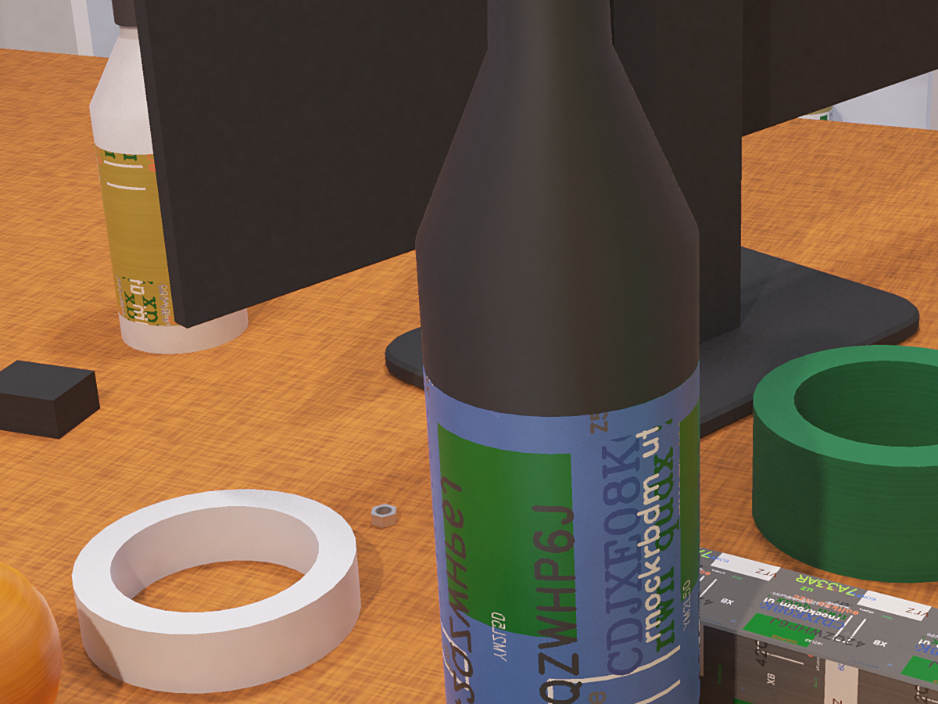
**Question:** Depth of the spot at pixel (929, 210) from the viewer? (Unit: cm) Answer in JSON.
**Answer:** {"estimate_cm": 102.5}

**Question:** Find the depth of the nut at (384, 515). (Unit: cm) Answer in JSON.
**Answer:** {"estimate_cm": 72.5}

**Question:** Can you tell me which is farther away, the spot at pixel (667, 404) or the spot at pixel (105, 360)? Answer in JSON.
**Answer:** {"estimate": "spot at pixel (105, 360)"}

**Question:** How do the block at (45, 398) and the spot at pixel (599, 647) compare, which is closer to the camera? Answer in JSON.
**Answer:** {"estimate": "spot at pixel (599, 647)"}

